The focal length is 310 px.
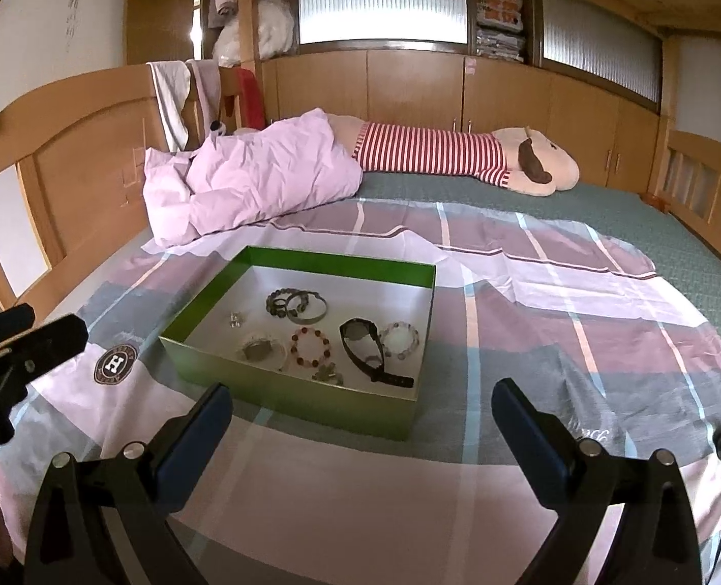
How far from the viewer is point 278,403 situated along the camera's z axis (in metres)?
0.29

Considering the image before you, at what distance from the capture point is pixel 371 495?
227mm

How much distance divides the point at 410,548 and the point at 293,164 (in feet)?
2.45

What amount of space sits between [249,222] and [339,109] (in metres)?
0.77

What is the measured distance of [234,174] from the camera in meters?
0.65

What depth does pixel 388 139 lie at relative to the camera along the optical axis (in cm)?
97.7

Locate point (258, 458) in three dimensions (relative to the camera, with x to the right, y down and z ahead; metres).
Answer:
(-0.097, 0.157, 0.255)

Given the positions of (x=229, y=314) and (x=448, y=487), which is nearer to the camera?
(x=448, y=487)

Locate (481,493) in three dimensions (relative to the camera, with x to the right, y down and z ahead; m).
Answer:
(0.106, 0.177, 0.219)

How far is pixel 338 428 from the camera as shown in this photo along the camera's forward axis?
28.5cm

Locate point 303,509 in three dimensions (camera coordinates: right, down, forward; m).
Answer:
(-0.049, 0.185, 0.216)

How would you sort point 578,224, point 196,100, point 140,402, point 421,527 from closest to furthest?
1. point 421,527
2. point 140,402
3. point 578,224
4. point 196,100

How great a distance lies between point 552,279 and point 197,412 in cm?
55.9

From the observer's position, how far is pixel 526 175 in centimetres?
85.1

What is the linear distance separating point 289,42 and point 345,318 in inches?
49.74

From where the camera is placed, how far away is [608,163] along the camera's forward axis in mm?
1016

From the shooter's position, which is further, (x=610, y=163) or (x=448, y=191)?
(x=610, y=163)

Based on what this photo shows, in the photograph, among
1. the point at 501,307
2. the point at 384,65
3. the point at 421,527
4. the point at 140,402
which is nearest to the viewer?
the point at 421,527

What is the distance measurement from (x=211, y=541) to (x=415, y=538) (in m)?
0.17

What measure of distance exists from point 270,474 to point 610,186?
5.464 feet

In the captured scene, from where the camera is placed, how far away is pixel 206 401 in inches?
3.51

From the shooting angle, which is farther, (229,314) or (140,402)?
(229,314)

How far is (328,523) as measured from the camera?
206 millimetres
